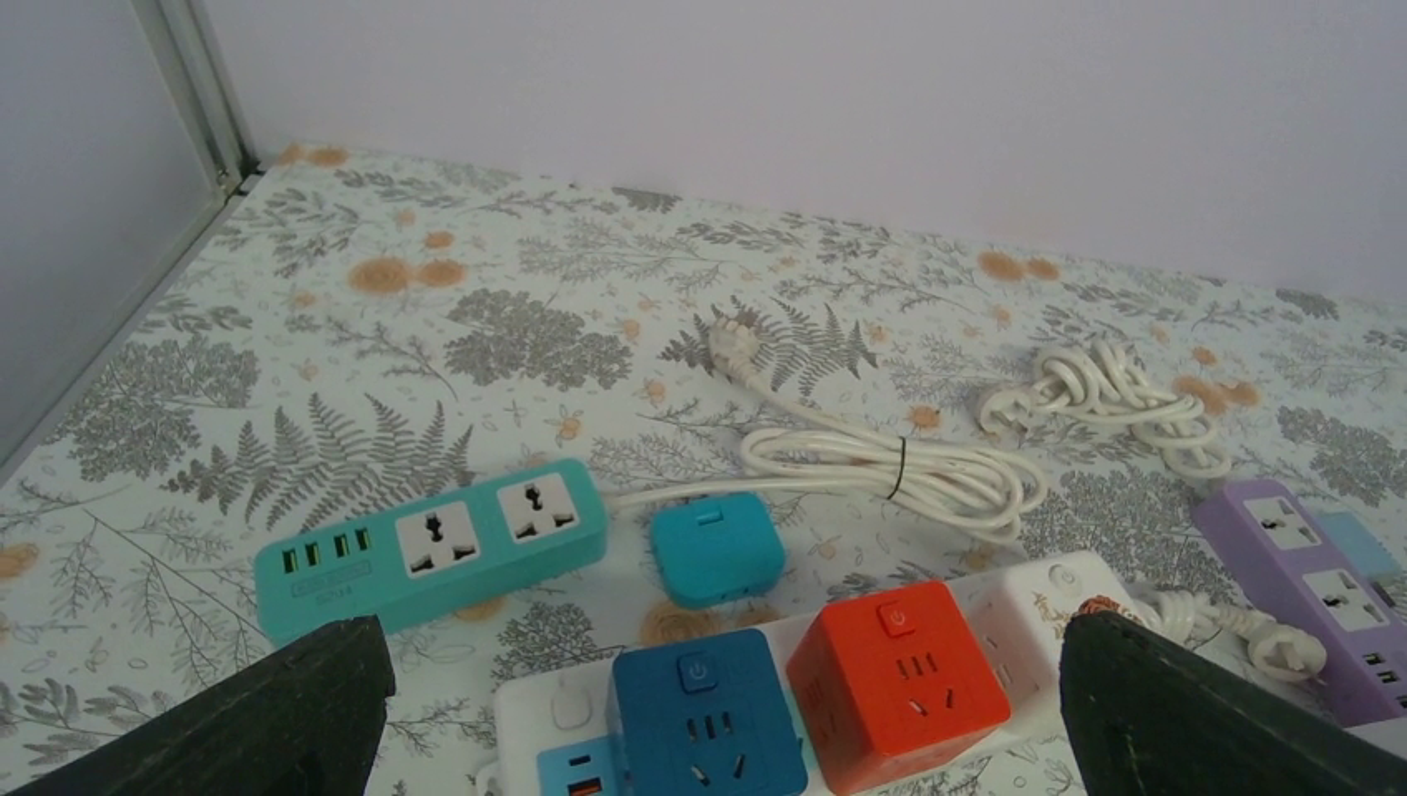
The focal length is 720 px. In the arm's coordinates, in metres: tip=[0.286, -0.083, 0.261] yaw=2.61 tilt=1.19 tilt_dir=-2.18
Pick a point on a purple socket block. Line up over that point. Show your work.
Purple socket block: pixel (1364, 672)
Where the gripper would land: below the picture
Offset right in the picture ≈ 0.376 m
Offset up in the picture ≈ 0.108 m
Picture right, in the arm's axes = (cos(yaw), sin(yaw)) = (cos(2.61), sin(2.61)) = (-0.862, 0.507)
Picture up, in the arm's axes = (-sin(yaw), cos(yaw)) = (-0.507, -0.862)
Move = offset right · picture right + offset up · picture up = 0.376 · (-0.862, 0.507) + 0.108 · (-0.507, -0.862) = (-0.379, 0.098) m
New position = tip + move = (0.286, -0.083) + (-0.379, 0.098) = (-0.093, 0.015) m
Distance to move = √((-0.379)² + 0.098²) = 0.391 m
Lined up before moving (within 0.02 m)? 0.391 ≥ 0.02, so no
